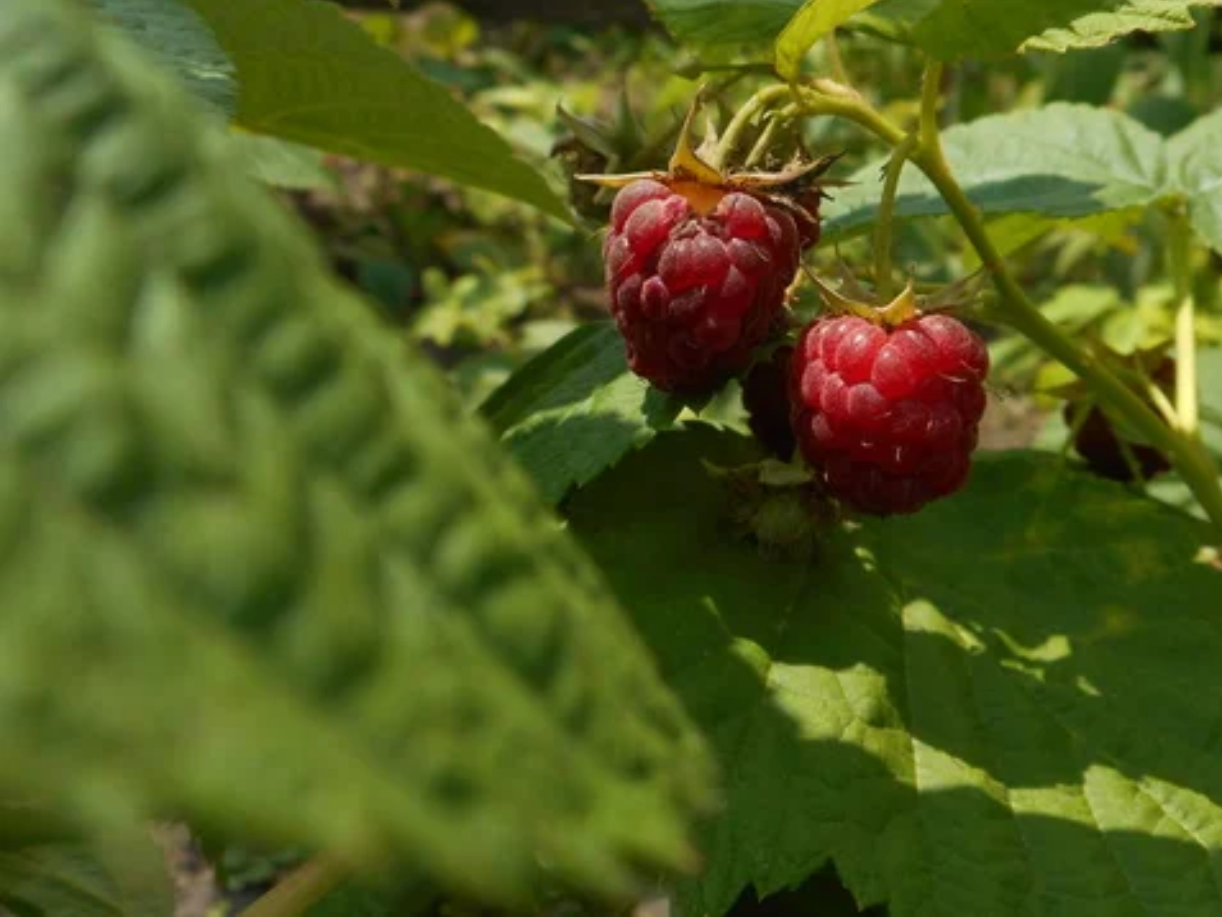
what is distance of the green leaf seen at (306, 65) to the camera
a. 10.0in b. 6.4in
a.
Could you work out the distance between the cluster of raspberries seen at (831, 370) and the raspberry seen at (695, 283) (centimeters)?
1.7cm
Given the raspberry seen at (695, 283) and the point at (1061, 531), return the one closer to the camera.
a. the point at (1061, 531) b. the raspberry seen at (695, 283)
b.
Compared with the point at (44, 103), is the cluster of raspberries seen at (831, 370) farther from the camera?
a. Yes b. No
a.
